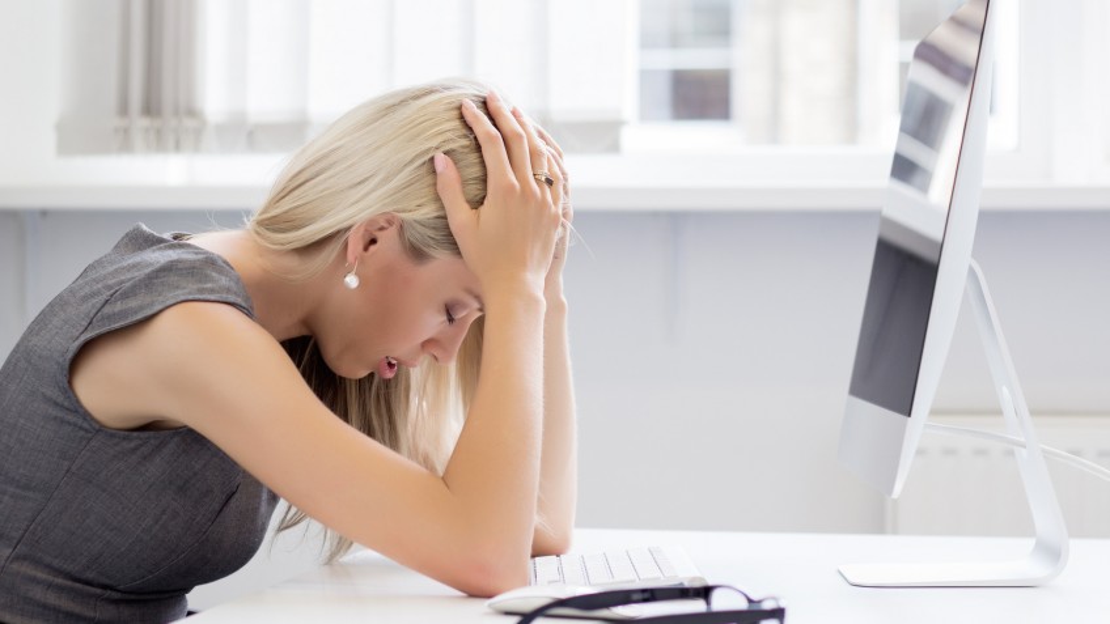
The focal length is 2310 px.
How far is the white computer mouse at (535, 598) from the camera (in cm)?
167.0
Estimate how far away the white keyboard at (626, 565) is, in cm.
181.9
